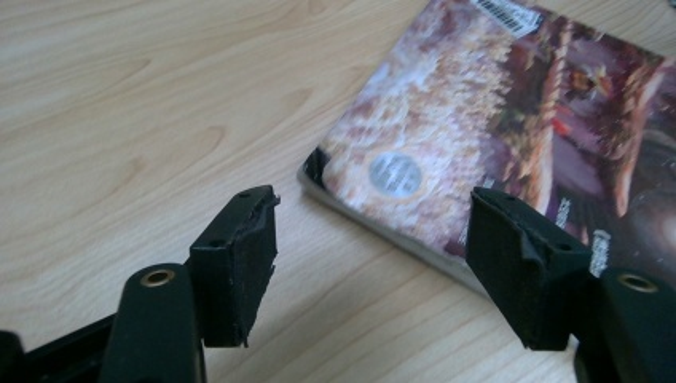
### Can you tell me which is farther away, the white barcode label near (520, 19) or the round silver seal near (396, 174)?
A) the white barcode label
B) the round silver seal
A

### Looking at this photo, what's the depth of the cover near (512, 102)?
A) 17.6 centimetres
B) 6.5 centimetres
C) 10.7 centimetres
A

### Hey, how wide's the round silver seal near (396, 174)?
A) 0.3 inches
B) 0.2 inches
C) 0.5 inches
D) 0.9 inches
D

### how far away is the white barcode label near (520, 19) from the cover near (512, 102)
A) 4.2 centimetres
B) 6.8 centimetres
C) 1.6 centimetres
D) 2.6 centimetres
B

